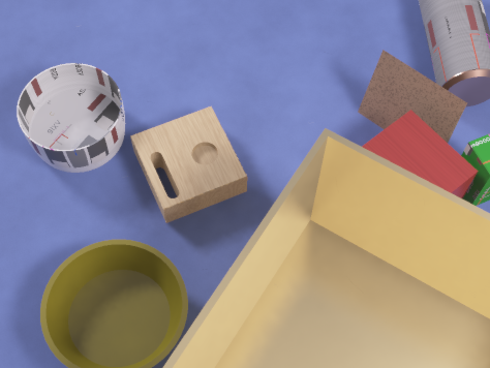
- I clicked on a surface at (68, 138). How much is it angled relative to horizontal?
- 0°
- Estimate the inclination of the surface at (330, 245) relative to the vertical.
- 90°
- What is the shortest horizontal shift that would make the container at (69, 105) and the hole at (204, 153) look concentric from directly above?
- 4.6 in
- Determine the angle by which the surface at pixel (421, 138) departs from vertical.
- 90°
